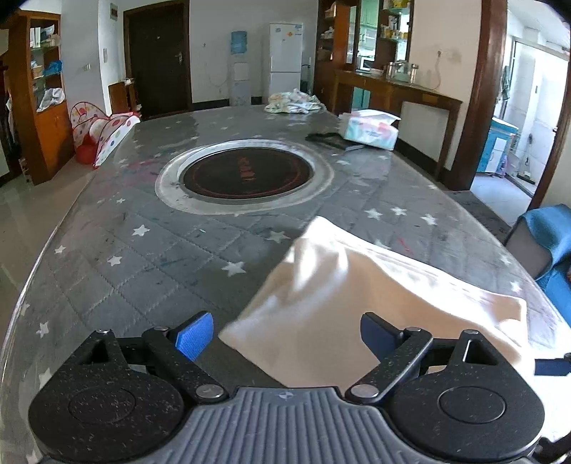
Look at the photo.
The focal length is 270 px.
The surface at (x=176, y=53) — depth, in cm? 303.1 cm.
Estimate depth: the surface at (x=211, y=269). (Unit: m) 0.267 m.
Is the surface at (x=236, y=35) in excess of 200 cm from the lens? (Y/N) Y.
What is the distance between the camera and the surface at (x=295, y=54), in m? 3.133 m.
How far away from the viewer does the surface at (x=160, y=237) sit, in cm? 30.5 cm.
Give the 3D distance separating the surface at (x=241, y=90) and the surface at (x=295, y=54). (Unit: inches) 40.6 in.
